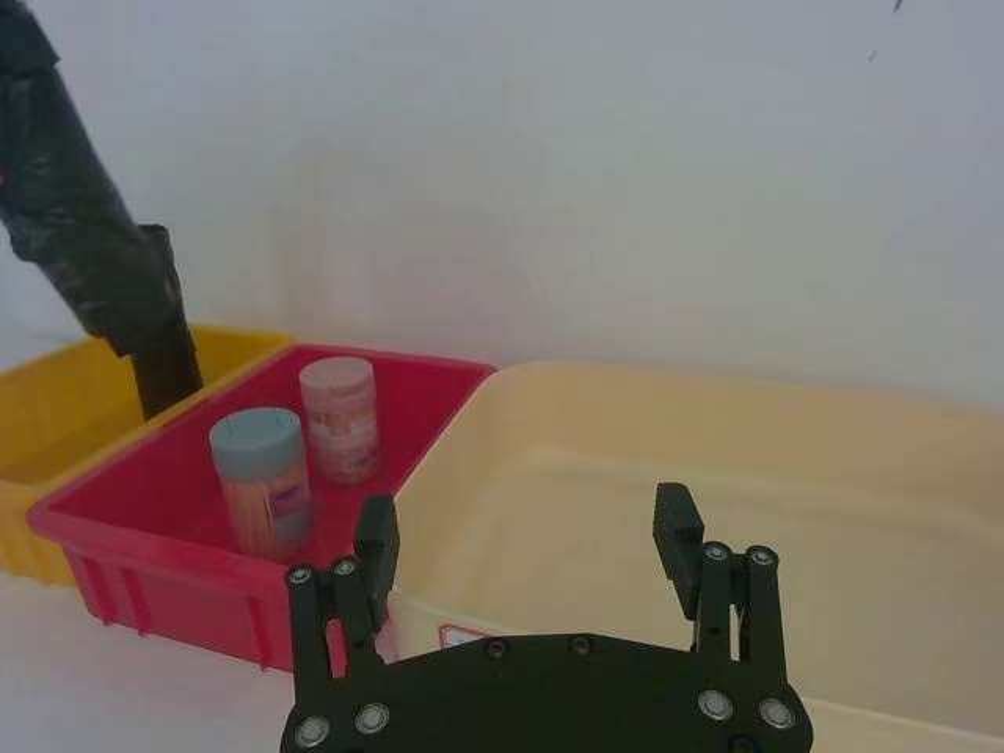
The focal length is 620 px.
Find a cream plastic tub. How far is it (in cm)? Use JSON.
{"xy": [873, 490], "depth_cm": 39.6}
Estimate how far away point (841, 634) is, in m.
0.308
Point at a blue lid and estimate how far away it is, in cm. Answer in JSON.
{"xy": [256, 443], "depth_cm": 33.5}
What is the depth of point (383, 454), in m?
0.461
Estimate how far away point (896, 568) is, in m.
0.346
